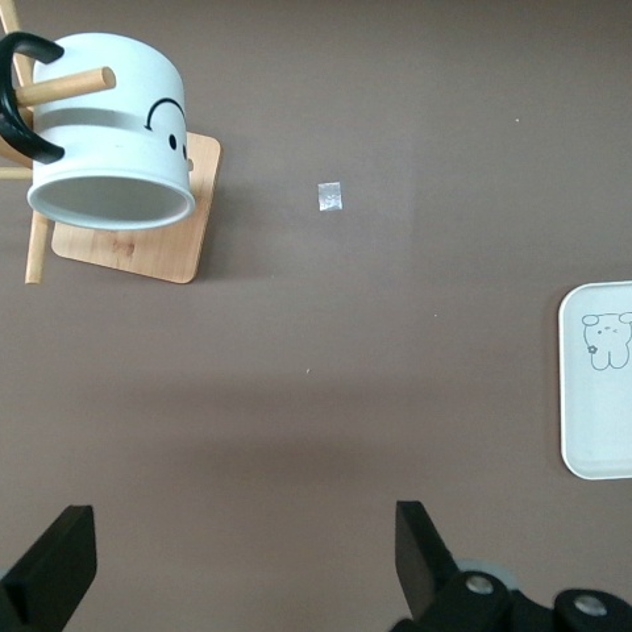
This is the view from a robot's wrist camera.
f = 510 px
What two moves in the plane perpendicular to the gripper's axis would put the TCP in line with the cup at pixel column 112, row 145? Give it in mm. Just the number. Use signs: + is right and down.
[-79, -146]
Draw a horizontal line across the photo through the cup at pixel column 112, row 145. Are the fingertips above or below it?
below
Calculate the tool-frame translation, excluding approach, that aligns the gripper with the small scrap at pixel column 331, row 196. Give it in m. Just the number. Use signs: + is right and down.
[0.065, -0.164]
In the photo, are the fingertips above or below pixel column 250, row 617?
above
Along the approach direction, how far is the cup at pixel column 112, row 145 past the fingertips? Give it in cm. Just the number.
11.8
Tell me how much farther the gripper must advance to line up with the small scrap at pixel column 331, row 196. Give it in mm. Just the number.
410
